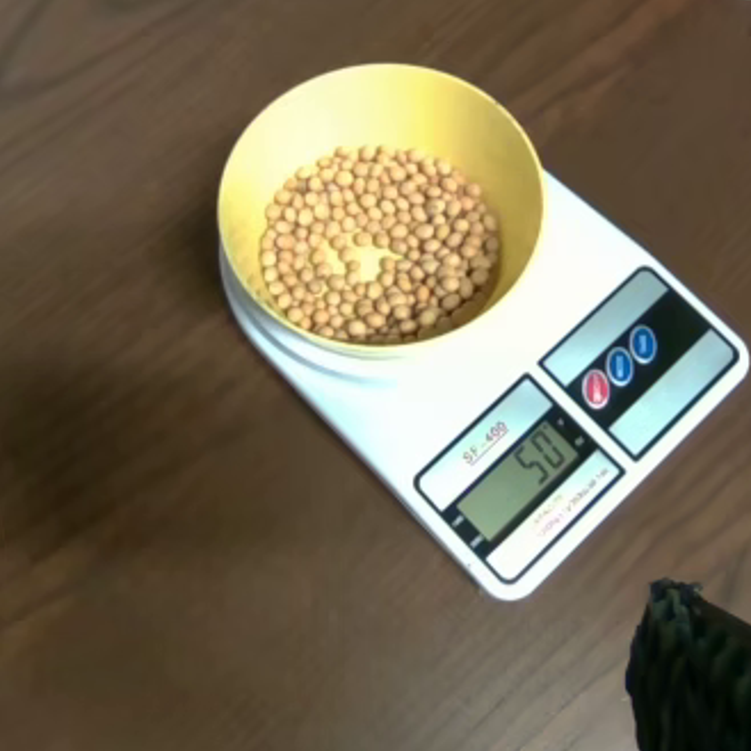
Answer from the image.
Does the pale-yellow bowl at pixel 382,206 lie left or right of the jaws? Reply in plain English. Relative to my fingers, the pale-yellow bowl at pixel 382,206 is on my right.
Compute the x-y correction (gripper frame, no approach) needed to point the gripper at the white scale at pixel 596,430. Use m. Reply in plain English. The in-plane displacement from the gripper axis to the white scale at pixel 596,430 amounts to 0.123 meters right and 0.080 meters down.
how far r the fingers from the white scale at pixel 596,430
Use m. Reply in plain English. From the fingertips, the distance to the white scale at pixel 596,430 comes to 0.240 meters.
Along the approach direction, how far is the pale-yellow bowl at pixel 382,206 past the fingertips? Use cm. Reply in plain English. Only counting the approach direction, the pale-yellow bowl at pixel 382,206 is forward of the fingertip plane by 24.0 centimeters.
